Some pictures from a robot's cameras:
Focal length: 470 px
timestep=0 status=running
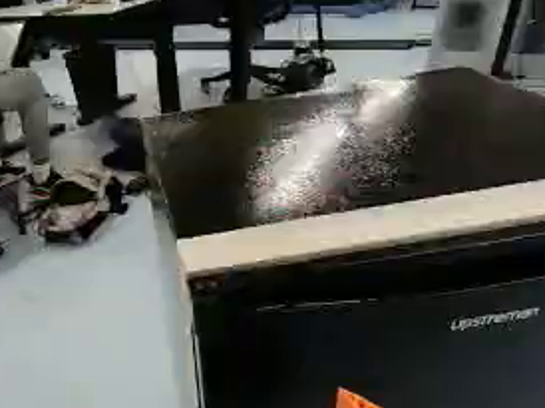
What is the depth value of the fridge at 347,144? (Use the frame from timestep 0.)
The fridge at 347,144 sits about 0.57 m away.
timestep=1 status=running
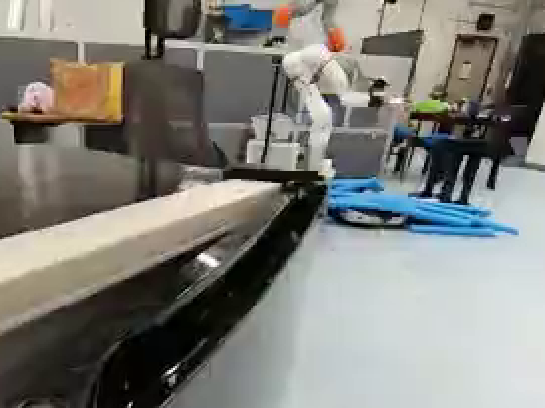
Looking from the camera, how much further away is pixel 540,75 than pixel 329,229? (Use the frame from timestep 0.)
About 3.16 m further away.
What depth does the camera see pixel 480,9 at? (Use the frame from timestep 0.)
It's roughly 3.55 m from the lens.
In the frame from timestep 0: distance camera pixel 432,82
0.74 m, roughly.
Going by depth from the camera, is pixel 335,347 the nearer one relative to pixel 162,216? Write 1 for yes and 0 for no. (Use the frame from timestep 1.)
0
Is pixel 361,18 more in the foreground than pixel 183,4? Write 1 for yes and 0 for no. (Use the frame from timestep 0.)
0
